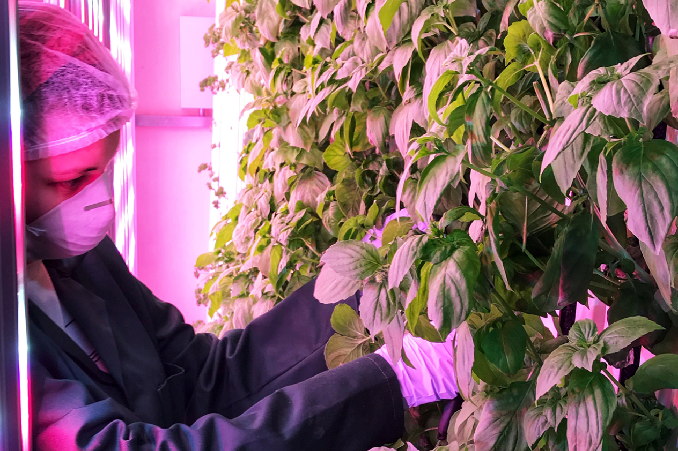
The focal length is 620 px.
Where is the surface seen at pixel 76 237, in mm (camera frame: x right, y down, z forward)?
(-416, 19, 976)

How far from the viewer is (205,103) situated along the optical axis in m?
3.36

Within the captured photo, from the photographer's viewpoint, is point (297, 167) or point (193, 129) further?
point (193, 129)

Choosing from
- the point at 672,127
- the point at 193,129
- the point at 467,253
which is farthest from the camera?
the point at 193,129

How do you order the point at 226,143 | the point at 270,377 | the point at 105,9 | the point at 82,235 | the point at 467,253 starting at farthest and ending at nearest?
the point at 226,143 → the point at 105,9 → the point at 270,377 → the point at 82,235 → the point at 467,253

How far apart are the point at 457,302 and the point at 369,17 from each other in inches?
21.3

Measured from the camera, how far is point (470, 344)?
2.02 feet

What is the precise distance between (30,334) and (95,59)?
1.39 ft

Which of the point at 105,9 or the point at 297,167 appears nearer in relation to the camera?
the point at 297,167

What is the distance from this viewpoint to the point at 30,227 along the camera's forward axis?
904mm

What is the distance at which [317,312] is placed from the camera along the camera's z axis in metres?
1.27

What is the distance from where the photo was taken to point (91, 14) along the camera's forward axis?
183 cm

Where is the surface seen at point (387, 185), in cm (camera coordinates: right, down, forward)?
(9, -7, 114)

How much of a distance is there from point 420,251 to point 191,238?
10.1 feet

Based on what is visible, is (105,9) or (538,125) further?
(105,9)

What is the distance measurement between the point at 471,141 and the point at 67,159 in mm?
601

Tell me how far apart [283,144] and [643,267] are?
0.89 m

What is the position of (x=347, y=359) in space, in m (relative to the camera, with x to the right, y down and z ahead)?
(0.02, 0.23, 1.06)

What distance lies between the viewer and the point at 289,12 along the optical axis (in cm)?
135

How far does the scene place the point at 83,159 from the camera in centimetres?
90

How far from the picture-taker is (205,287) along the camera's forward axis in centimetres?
207

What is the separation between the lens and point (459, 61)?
59cm

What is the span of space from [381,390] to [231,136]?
1806 mm
